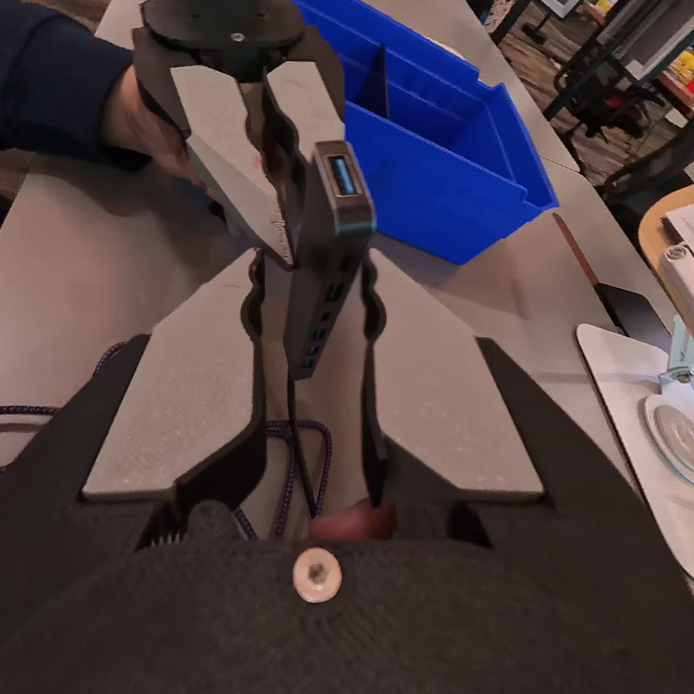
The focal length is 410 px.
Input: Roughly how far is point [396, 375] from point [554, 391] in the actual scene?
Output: 34.6 cm
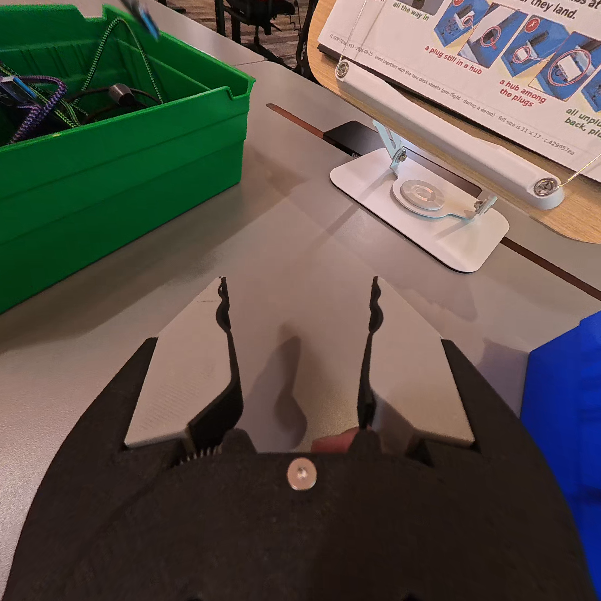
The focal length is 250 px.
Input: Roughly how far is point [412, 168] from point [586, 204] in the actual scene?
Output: 25.6 cm
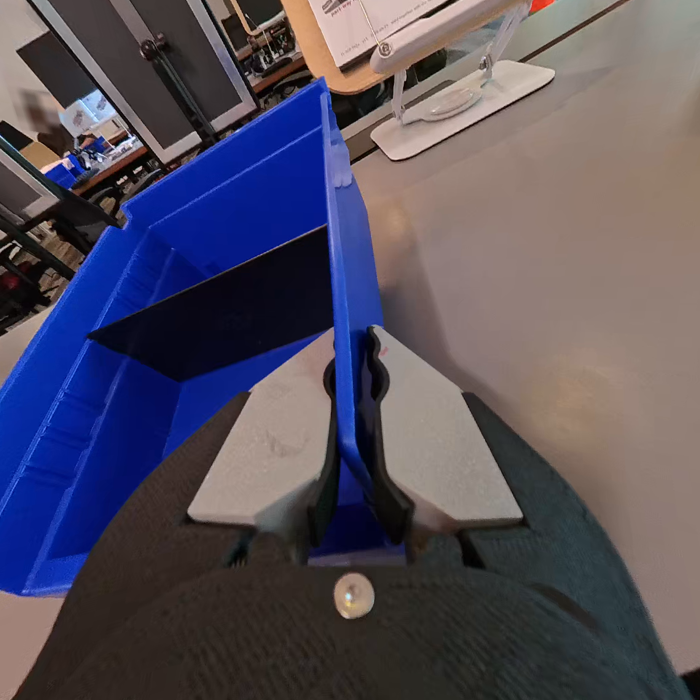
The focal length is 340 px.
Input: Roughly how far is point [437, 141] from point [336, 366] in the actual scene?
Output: 45.2 cm
